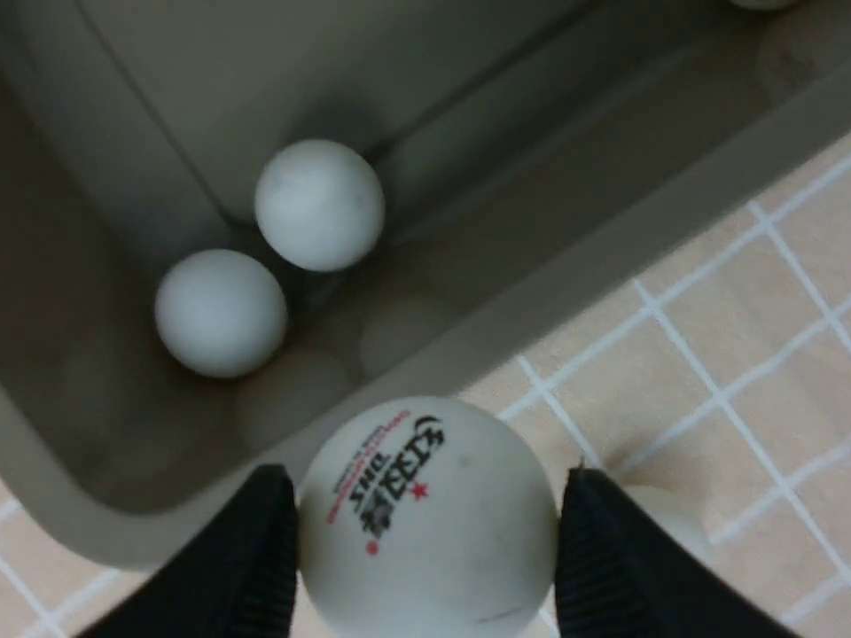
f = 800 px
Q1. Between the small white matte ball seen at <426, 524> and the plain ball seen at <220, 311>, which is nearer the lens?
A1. That's the small white matte ball.

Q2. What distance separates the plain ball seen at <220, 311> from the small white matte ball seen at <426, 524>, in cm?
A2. My estimate is 15.2 cm.

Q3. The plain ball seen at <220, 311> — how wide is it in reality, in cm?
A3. Maybe 4.0 cm.

